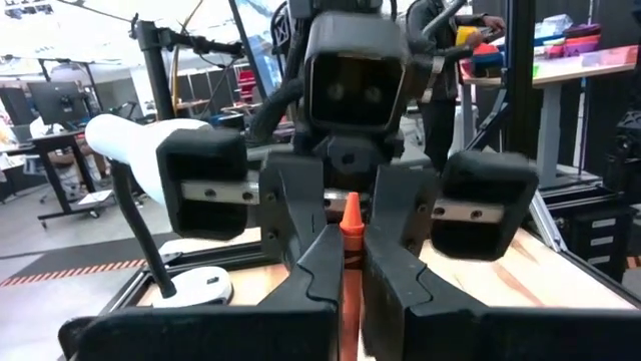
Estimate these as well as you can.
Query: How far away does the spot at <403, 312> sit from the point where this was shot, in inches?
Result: 2.4 inches
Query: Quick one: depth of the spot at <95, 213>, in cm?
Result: 367.1 centimeters
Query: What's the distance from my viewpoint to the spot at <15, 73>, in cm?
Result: 438.6 centimeters
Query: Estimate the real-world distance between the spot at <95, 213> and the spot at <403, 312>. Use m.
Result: 4.469 meters
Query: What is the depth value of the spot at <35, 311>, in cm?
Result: 210.1 centimeters
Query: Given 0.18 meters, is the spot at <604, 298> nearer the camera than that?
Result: No
